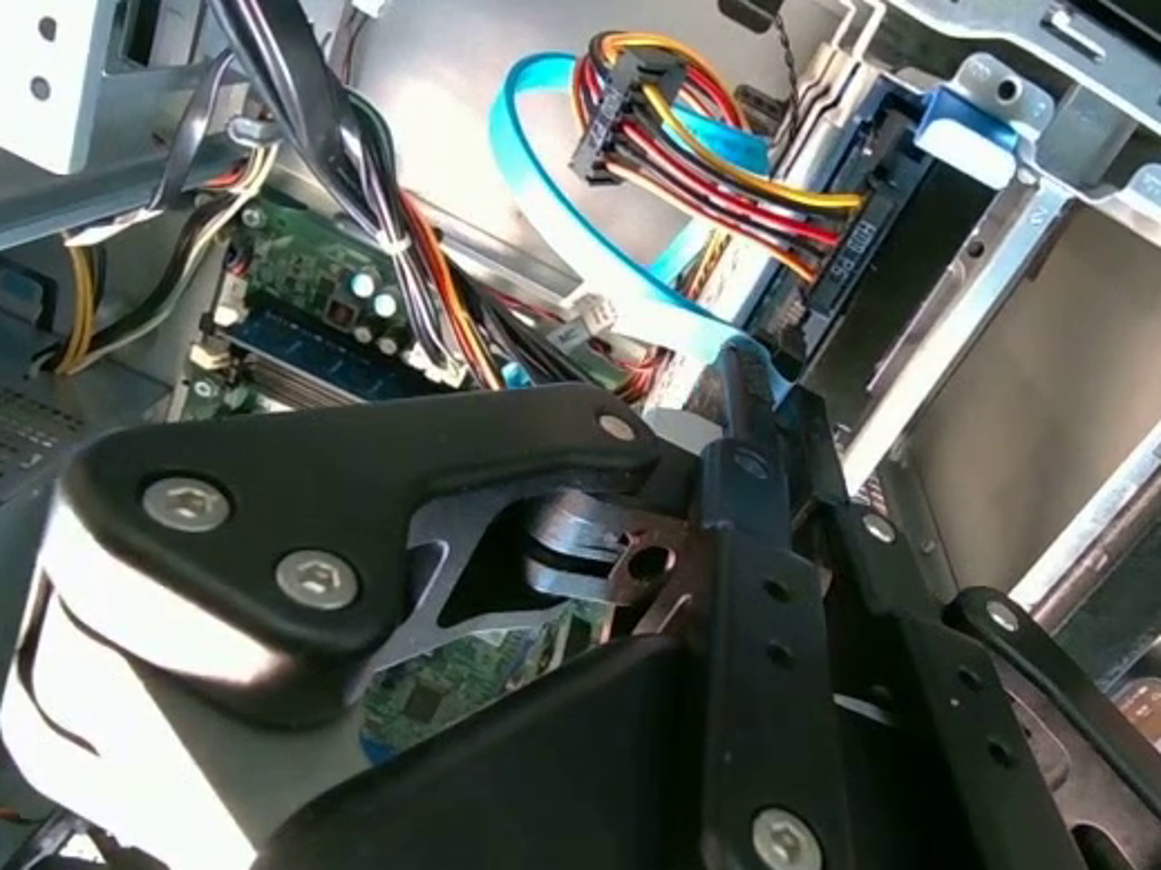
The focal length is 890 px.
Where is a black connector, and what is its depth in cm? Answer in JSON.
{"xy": [643, 65], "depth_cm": 14.8}
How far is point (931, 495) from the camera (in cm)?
29.3
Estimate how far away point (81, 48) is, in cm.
14.4
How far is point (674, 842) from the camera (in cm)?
6.7
